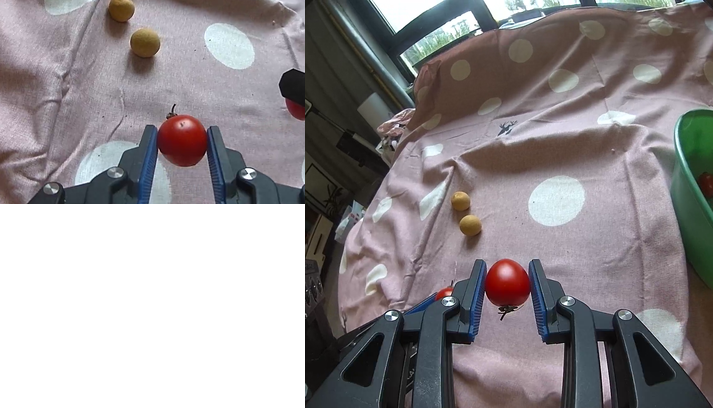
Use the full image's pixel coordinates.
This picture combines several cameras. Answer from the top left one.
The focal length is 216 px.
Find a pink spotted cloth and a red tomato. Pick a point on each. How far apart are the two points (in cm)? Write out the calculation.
Pink spotted cloth: pixel (26, 59), depth: about 12.3 cm
Red tomato: pixel (182, 140), depth: about 10.7 cm
Offset across the image: about 12.1 cm
Depth offset = 12.3 - 10.7 = 1.6 cm
Distance = sqrt(offset across the image^2 + depth offset^2) = sqrt(12.1^2 + 1.6^2) = 12.2 cm
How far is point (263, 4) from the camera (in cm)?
28.3
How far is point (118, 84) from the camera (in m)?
0.17
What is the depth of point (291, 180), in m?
0.17
